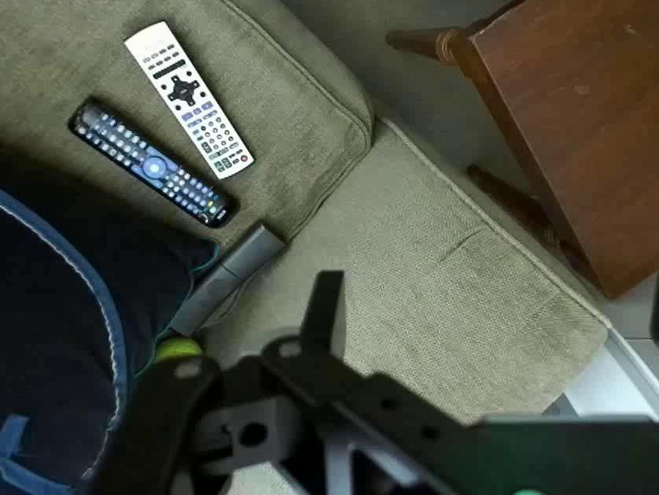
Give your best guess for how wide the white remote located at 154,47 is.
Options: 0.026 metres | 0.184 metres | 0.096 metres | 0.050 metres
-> 0.050 metres
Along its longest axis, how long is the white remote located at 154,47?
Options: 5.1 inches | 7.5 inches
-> 7.5 inches
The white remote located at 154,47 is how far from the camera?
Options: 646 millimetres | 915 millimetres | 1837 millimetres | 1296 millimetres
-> 646 millimetres
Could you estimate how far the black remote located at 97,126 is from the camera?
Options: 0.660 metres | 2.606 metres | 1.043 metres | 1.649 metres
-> 0.660 metres
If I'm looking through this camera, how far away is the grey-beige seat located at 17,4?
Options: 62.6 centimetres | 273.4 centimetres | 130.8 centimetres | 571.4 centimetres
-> 62.6 centimetres
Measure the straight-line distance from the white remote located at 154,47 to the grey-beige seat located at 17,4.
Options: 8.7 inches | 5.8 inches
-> 5.8 inches
